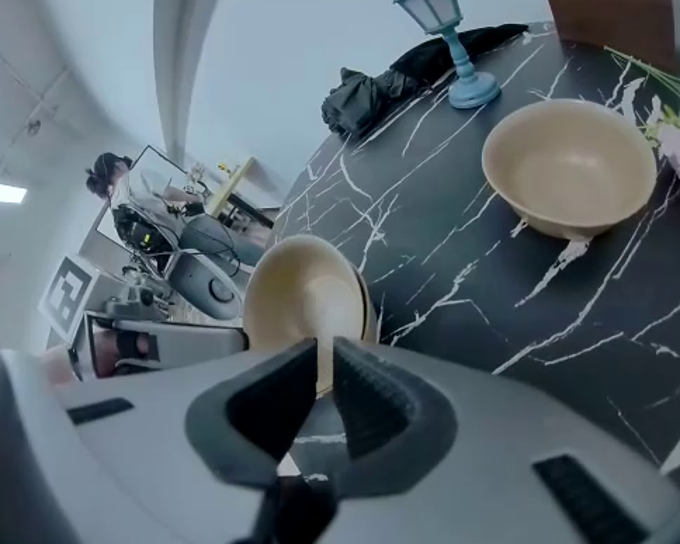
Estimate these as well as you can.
More than 550 mm between the camera and the spot at pixel (381, 180)?
no
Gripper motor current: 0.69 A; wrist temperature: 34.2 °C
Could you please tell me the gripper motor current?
It is 0.69 A.
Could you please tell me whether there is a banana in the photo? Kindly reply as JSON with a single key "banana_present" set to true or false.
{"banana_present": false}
Next: the spot at pixel (408, 236) or the spot at pixel (425, 308), which is closer to the camera?
spot at pixel (425, 308)
What's the range from the camera to the held bowl at (302, 294)? Measure in millimetres.
182
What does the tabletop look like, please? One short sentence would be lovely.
It is a dark, marble-patterned surface with white veins.
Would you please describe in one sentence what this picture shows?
A gripper reaches toward beige bowls at a dark table that also holds a light blue lamp-like ornament and some black material, with a person and equipment in the room behind.
Any idea how far the spot at pixel (381, 180) is from the held bowl at (302, 294)? Measure in millimetres.
186
